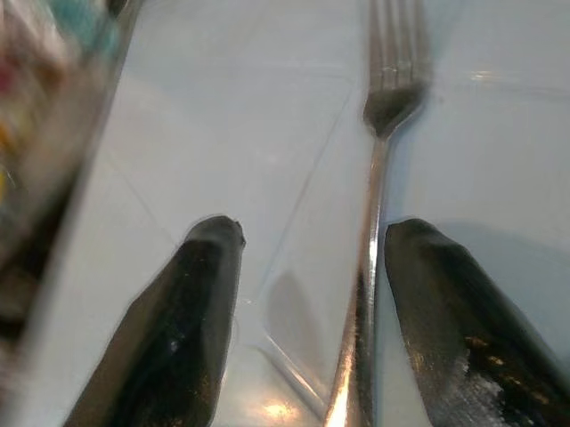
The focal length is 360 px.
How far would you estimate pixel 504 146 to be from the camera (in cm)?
10.0

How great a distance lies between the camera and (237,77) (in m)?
0.199

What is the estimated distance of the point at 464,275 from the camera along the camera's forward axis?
0.236ft

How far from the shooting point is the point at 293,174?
0.140m

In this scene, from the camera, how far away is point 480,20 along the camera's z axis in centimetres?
12.0

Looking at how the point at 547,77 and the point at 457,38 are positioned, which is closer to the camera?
the point at 547,77

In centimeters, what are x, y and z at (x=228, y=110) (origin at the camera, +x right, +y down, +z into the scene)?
(-2.8, -5.2, 19.1)

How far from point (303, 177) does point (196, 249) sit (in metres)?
0.068

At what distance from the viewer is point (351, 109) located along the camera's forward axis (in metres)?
0.137

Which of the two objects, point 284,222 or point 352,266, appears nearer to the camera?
point 352,266

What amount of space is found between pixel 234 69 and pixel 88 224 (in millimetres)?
162

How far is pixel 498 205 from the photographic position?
0.091 m

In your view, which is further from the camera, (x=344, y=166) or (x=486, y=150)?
(x=344, y=166)

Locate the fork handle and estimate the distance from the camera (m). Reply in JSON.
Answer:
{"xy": [370, 230], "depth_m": 0.109}

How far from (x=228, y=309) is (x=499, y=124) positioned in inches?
3.61

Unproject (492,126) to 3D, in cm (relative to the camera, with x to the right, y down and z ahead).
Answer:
(6.2, -2.4, 10.5)

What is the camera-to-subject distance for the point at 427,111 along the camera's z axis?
119mm
